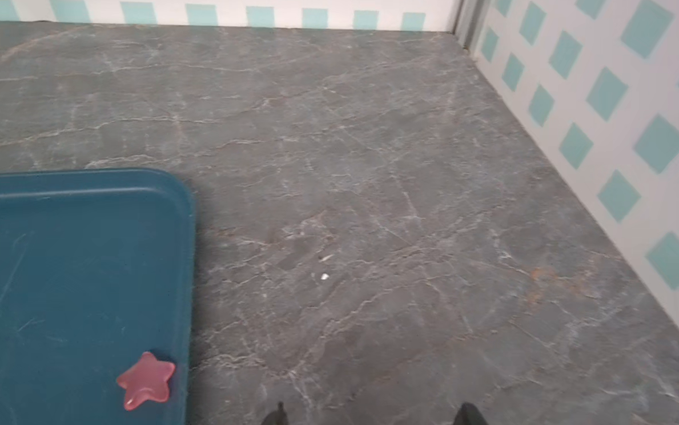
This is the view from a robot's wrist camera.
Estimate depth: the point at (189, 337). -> The camera is separated from the point at (189, 337) by 17.4 cm.
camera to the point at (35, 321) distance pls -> The point at (35, 321) appears at a camera distance of 18.5 cm.
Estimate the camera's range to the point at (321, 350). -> The distance between the lens and the point at (321, 350) is 18.8 cm.
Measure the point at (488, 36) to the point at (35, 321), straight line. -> The actual distance between the point at (488, 36) and the point at (35, 321) is close to 48.0 cm.
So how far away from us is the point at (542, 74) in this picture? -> As far as I can tell, the point at (542, 74) is 37.4 cm from the camera.
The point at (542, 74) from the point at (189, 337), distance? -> Taking depth into account, the point at (542, 74) and the point at (189, 337) are 38.2 cm apart.
